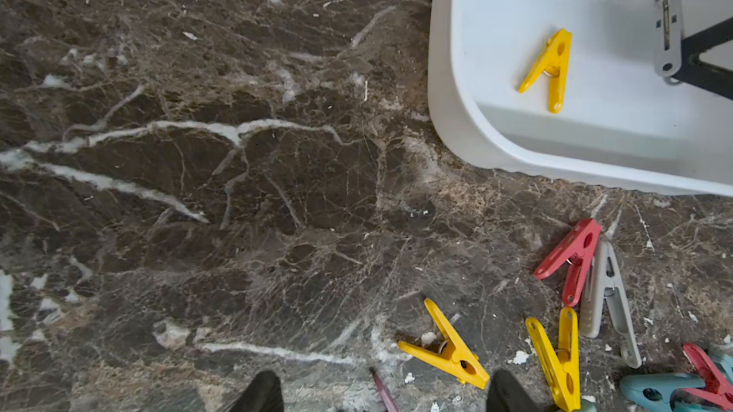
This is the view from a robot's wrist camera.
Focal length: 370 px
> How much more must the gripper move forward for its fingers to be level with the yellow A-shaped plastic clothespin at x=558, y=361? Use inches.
4 in
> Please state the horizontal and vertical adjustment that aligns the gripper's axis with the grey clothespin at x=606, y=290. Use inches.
right 6 in / down 3 in
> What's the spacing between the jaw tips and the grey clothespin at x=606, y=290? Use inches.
8 in
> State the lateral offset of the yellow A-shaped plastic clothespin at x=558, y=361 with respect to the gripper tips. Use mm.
right 108 mm
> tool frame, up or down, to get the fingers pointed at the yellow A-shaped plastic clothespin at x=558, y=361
down
